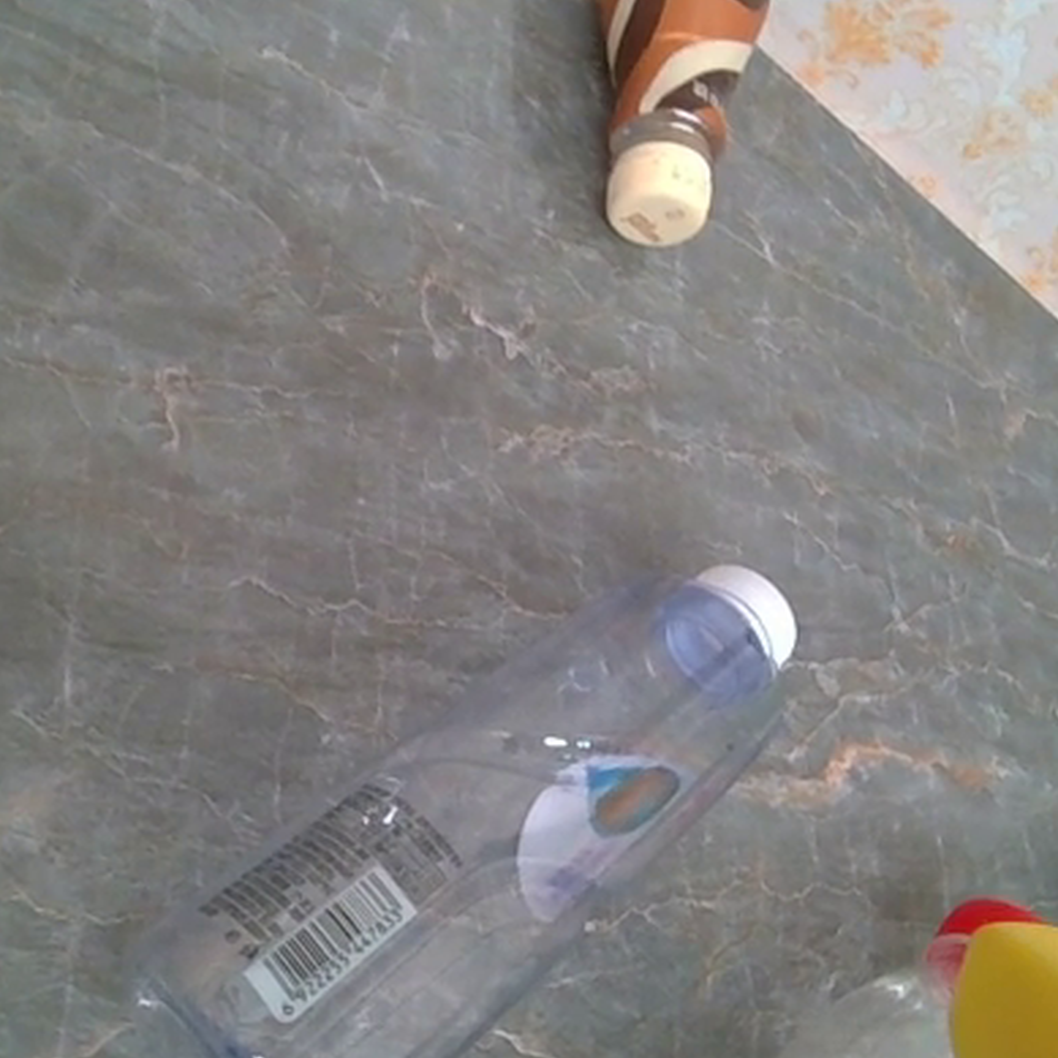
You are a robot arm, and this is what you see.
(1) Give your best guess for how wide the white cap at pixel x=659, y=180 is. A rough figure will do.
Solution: 3 cm
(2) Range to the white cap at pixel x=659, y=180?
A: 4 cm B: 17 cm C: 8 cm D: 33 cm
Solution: D
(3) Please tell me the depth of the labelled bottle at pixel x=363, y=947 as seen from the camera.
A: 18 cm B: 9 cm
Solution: A
